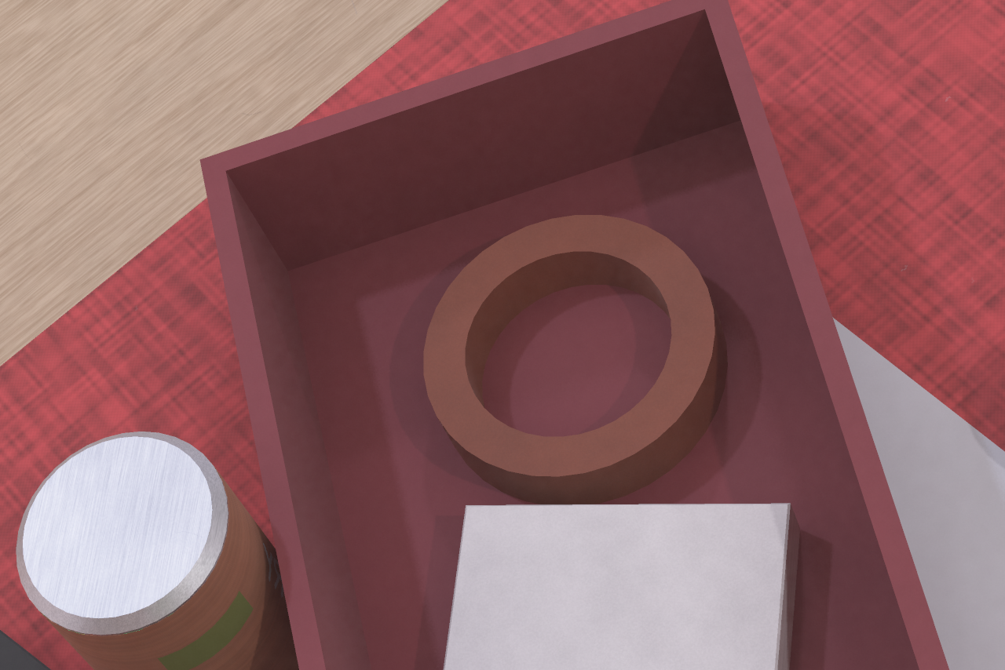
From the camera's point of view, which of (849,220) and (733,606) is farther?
(849,220)

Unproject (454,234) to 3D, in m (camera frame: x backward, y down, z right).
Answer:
(-1.116, -0.038, -0.018)

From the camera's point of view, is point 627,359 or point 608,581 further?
point 627,359

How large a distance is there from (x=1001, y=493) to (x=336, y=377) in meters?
0.253

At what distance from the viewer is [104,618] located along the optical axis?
0.947 metres

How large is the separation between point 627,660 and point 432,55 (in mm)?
293

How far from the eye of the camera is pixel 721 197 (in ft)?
3.587

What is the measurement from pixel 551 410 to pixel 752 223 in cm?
10.3

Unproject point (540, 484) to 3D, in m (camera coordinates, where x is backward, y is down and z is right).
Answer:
(-1.032, 0.053, 0.013)

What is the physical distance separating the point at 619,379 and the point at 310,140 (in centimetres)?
14.1

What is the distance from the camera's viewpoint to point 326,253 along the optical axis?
112.2cm

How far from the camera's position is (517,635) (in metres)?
1.001

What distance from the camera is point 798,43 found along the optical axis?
112.4 centimetres

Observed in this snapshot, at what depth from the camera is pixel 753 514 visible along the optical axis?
3.284 ft

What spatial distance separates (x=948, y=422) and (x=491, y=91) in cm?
20.2

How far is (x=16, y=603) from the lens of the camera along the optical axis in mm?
1089

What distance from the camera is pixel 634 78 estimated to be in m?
1.073

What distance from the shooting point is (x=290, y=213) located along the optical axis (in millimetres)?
1096

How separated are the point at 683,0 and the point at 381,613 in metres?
0.244

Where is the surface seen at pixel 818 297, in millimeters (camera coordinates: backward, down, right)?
(-977, -12, 105)
